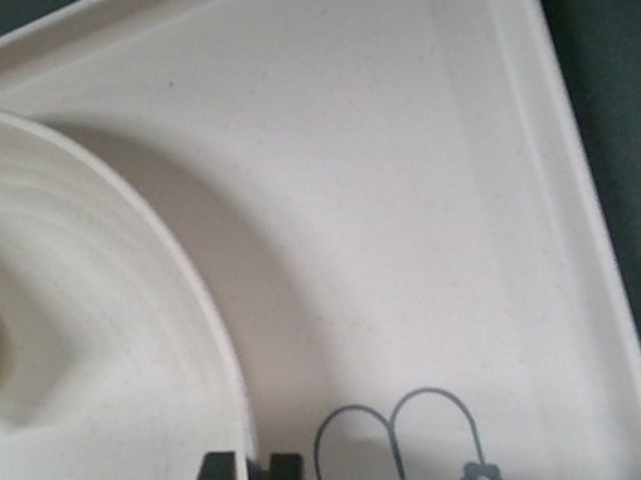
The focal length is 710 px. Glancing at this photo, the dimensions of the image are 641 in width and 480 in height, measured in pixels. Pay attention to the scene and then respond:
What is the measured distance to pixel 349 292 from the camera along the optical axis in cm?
17.6

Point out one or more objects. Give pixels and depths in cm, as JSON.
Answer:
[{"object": "tray", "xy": [426, 179], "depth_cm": 17.1}, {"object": "plate", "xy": [95, 364], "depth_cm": 19.0}]

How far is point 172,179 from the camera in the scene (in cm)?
19.1

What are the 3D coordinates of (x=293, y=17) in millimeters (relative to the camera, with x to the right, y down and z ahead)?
(-7, -57, 183)

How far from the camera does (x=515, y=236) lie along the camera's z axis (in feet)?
0.533

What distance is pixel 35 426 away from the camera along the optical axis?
194mm

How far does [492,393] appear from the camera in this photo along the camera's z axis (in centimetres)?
16.4

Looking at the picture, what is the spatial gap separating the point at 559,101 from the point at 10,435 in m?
0.170

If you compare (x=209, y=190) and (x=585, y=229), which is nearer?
(x=585, y=229)

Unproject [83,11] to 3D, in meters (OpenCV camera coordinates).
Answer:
(-0.066, -0.064, 0.194)

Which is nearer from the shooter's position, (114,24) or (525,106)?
(525,106)

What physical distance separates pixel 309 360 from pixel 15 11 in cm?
13.8

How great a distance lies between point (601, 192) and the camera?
0.163 metres

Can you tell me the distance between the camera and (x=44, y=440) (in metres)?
0.193

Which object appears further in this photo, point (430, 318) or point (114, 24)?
point (114, 24)

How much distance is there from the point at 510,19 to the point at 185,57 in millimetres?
84

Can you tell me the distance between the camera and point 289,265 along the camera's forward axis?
7.10 inches

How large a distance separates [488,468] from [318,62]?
10.6cm
